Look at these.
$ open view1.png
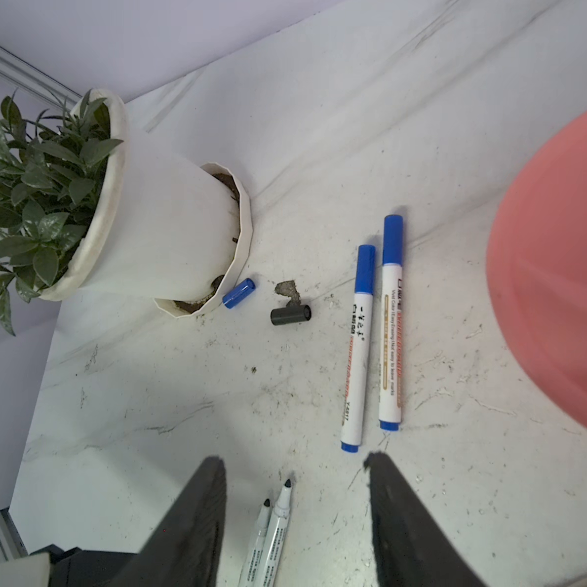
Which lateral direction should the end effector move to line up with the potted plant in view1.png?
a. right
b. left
b.
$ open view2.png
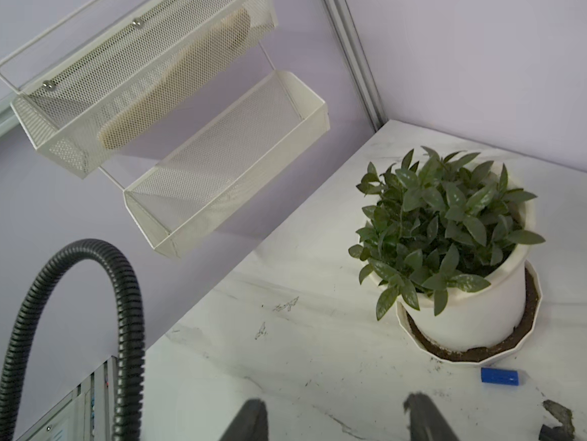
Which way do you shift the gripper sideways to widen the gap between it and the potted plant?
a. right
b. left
b.
